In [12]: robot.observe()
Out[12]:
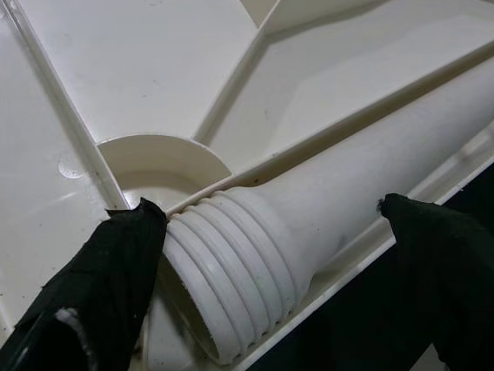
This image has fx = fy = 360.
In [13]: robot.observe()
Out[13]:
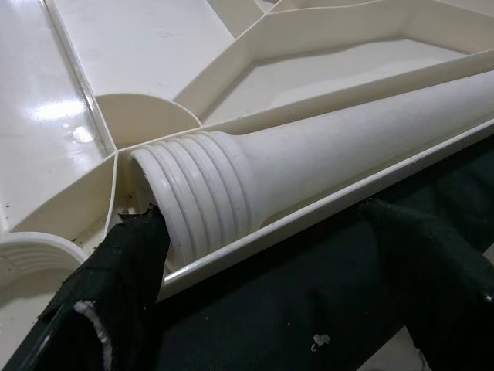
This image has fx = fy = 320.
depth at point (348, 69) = 10.6 inches.
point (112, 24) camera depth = 9.2 inches.
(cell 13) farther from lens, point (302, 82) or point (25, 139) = Point (302, 82).
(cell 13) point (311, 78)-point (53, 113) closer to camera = Point (53, 113).
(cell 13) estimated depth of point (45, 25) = 8.7 inches.
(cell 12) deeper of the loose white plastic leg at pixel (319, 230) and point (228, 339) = The loose white plastic leg at pixel (319, 230).
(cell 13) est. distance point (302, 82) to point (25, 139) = 7.4 inches.
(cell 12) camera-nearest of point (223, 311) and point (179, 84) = Point (223, 311).
